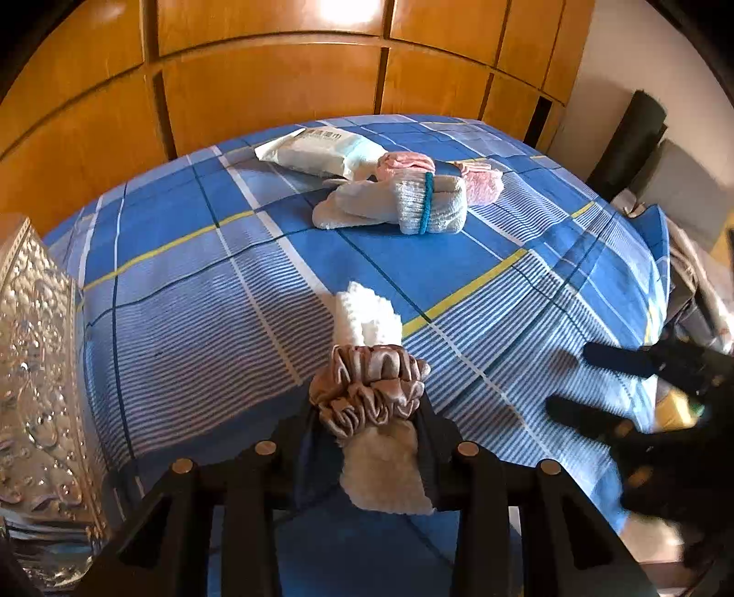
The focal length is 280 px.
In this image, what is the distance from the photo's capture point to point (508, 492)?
0.061 metres

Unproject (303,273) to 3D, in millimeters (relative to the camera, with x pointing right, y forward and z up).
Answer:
(-39, 174, 30)

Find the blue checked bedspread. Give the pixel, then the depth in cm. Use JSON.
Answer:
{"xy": [207, 345], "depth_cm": 13.5}

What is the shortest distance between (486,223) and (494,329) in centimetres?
12.8

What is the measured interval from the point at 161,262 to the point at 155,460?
0.141 meters

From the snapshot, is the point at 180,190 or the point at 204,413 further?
the point at 180,190

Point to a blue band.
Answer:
(427, 205)

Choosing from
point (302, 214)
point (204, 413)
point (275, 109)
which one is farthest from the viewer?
point (275, 109)

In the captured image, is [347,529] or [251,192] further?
[251,192]

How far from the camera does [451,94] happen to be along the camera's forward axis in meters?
0.493

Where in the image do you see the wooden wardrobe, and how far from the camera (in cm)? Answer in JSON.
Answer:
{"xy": [275, 92], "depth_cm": 31.5}

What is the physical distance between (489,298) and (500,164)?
0.308 m

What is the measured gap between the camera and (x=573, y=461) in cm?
11.2

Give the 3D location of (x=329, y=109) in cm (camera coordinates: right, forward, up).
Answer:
(-6.3, 39.2, 37.3)

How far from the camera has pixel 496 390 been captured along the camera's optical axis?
135 millimetres

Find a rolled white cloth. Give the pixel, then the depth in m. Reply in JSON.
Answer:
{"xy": [367, 322], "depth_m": 0.128}

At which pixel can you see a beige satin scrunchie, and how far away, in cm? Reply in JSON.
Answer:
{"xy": [367, 395], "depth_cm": 9.2}

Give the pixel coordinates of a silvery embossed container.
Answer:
(32, 368)

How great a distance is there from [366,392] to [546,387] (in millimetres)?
116

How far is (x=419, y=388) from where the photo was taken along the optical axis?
102mm

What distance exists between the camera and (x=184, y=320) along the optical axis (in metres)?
0.141

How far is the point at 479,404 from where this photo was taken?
13.0 centimetres

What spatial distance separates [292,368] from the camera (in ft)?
0.443
